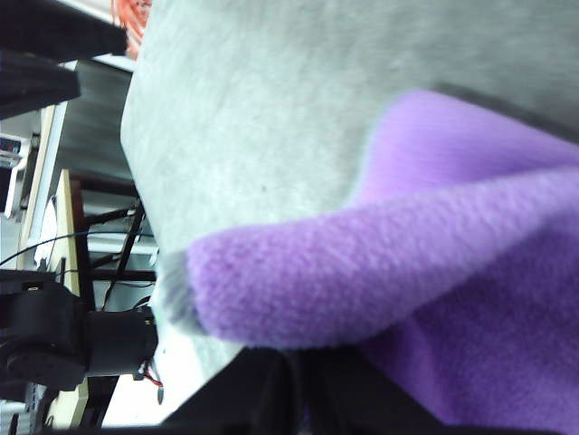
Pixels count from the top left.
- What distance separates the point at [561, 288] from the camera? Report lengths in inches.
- 4.6 inches
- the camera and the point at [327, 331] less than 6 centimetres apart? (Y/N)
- N
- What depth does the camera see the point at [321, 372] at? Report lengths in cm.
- 8.4 centimetres
